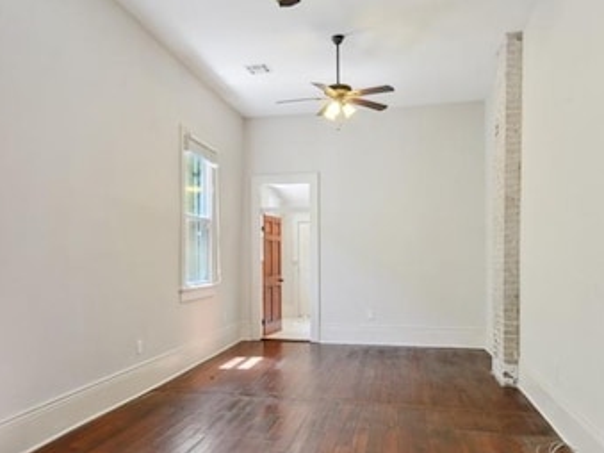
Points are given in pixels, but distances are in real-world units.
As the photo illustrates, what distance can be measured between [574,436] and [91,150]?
3.83 m

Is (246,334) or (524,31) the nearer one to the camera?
(524,31)

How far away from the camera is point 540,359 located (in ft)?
12.7

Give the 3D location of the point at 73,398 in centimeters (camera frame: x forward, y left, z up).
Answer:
(341, 160, -121)

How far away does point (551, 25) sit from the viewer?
3.60 m

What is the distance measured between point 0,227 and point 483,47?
14.6 ft

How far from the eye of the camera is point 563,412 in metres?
3.27

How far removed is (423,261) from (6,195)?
5184 mm

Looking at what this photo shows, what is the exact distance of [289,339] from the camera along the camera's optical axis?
7.16m

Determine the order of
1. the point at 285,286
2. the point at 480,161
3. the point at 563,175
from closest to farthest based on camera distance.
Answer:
1. the point at 563,175
2. the point at 480,161
3. the point at 285,286

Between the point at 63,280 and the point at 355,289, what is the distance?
434 centimetres

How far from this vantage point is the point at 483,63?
5299mm

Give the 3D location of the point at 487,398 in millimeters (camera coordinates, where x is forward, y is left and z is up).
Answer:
(4257, -1607, -1497)

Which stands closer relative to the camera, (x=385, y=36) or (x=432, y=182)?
(x=385, y=36)

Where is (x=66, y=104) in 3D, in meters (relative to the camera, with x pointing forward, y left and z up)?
(3.41, 1.63, 0.84)

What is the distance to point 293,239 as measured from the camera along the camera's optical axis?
10050 millimetres

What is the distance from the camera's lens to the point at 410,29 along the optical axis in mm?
4466

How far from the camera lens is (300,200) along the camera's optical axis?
9746mm

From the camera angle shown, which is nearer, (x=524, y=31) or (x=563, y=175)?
(x=563, y=175)

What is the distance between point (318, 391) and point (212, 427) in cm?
124

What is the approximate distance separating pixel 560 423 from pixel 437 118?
175 inches

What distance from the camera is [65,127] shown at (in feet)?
11.1

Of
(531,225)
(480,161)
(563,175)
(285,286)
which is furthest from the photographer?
(285,286)
